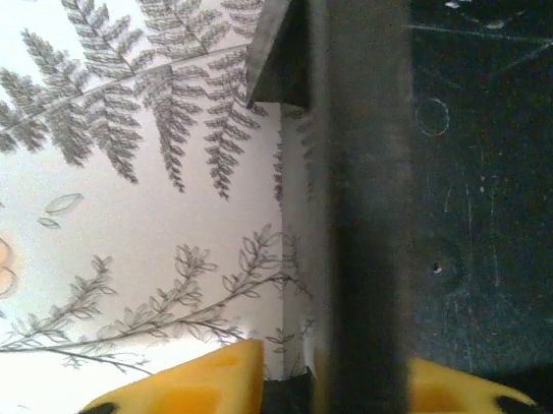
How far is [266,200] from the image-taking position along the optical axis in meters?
0.117

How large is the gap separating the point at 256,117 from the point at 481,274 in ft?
0.284

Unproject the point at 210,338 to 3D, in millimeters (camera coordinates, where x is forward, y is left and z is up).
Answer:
(113, 19, -37)

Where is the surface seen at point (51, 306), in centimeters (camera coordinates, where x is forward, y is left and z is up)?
(10.7, 5.9, -2.6)

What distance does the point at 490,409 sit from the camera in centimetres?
5.9

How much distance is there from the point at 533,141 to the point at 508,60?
1.10 inches

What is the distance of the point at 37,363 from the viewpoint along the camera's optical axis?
106 mm

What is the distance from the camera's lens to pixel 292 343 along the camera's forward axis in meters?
0.112

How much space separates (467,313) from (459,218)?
31 mm

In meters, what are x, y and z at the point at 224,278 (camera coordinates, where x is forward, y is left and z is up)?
(0.114, 0.015, -0.020)

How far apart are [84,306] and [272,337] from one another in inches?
2.05

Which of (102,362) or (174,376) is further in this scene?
(102,362)

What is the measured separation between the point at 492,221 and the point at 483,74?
0.048 metres

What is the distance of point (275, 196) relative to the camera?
4.64 inches

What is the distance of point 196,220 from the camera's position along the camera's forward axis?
0.113 metres

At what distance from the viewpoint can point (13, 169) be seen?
107 millimetres

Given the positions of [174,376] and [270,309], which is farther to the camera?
[270,309]

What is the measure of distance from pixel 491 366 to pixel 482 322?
15 mm

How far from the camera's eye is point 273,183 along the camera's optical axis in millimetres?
118

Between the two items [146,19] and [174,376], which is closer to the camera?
[174,376]

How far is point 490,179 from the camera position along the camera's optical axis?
12.4 centimetres
